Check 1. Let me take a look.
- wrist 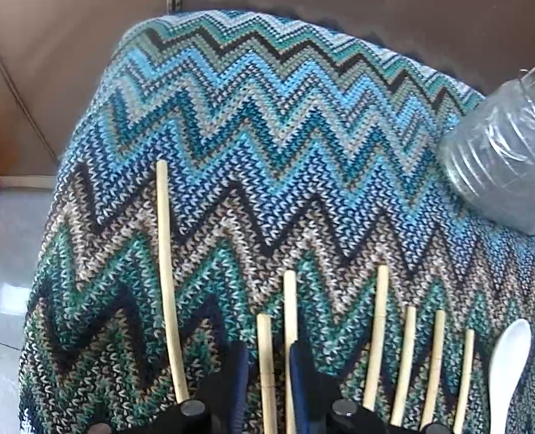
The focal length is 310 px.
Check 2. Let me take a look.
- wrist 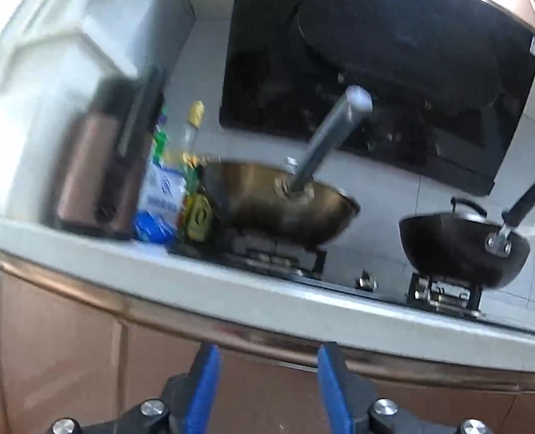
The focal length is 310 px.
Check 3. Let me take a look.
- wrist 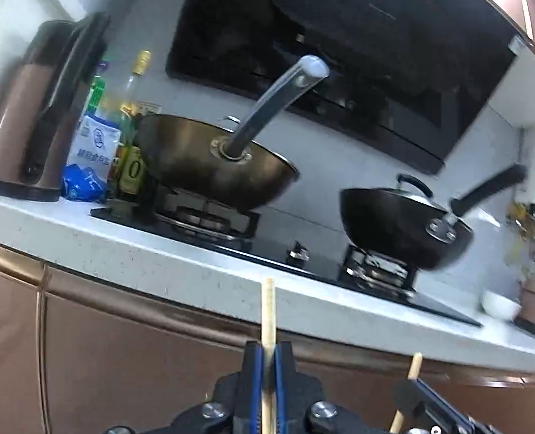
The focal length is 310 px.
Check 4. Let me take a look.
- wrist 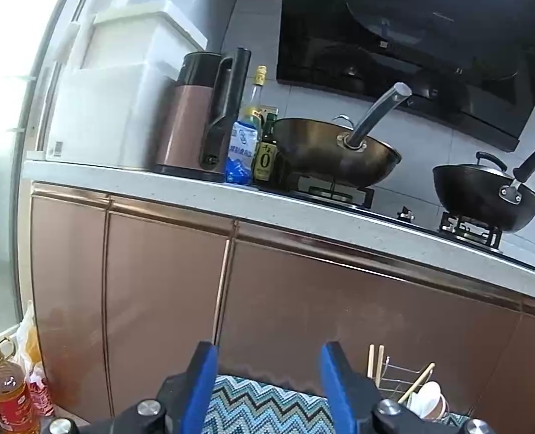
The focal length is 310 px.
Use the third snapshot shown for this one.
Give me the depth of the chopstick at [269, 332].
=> ~12cm
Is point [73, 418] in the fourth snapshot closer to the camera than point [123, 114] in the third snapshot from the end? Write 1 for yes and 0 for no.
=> 0
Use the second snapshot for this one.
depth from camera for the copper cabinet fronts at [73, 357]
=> ~32cm
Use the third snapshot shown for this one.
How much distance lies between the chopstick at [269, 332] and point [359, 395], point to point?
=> ~31cm
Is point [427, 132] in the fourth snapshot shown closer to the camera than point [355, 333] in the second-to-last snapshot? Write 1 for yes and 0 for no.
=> 0
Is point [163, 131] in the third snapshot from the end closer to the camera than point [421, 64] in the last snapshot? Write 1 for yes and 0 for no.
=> 1
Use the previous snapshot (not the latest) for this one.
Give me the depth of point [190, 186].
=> ~53cm
